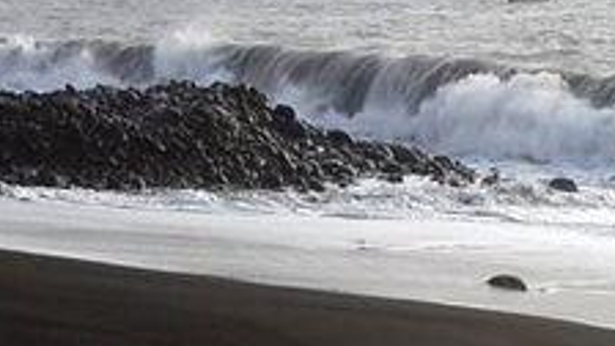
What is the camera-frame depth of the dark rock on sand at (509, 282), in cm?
762.3
